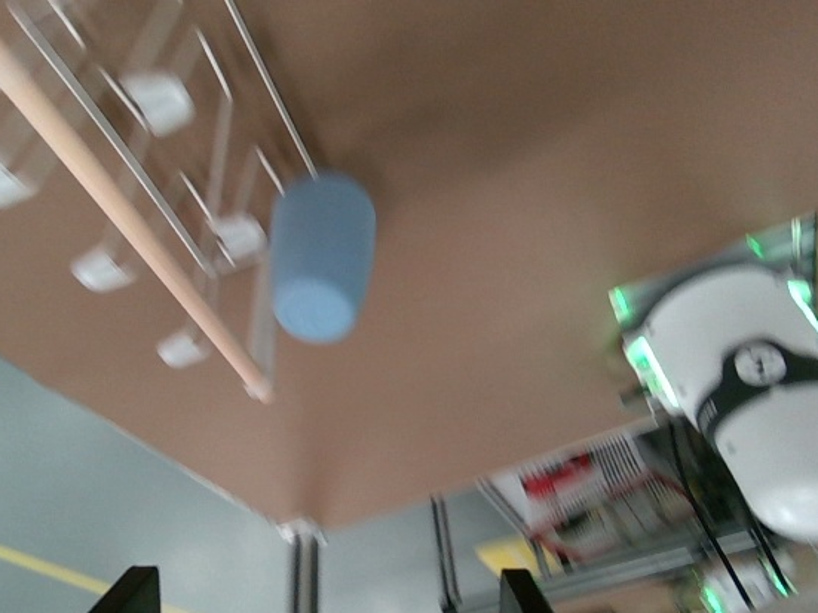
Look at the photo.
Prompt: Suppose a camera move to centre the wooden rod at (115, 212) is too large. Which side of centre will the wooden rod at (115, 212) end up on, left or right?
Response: right

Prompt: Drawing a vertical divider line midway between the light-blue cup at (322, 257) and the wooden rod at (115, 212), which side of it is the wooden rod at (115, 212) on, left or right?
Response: left

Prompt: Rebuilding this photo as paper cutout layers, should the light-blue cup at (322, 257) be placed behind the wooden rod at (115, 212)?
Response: yes

